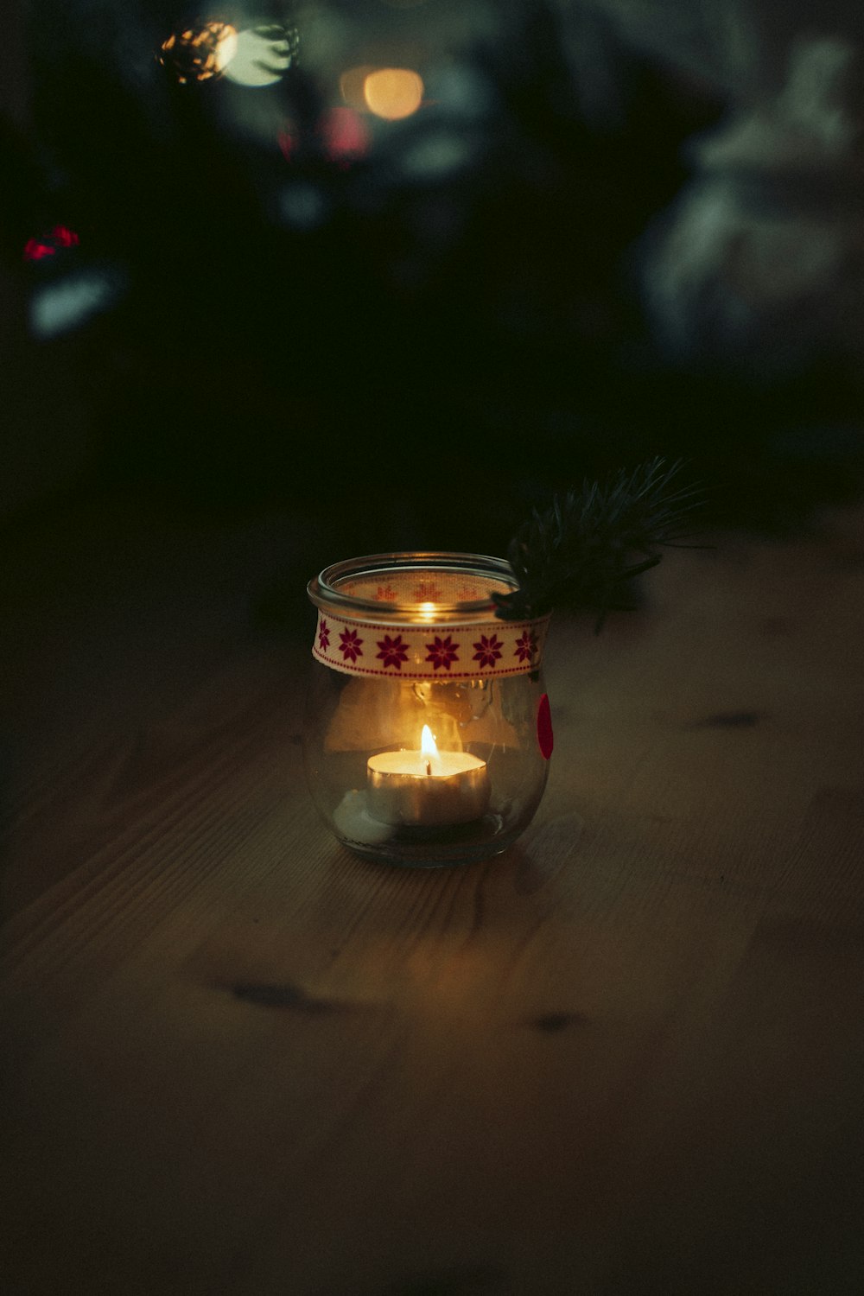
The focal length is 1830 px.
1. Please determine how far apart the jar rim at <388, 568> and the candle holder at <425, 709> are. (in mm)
Around 52 millimetres
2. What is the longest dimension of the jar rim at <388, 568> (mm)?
Around 67 millimetres
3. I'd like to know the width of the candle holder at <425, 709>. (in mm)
Around 75 millimetres
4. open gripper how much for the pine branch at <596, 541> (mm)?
Around 33 millimetres
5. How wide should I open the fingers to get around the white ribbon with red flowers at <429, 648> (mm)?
Around 16 millimetres
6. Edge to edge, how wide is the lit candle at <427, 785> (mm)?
Around 37 millimetres
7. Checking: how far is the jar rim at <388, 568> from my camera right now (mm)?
Around 595 millimetres
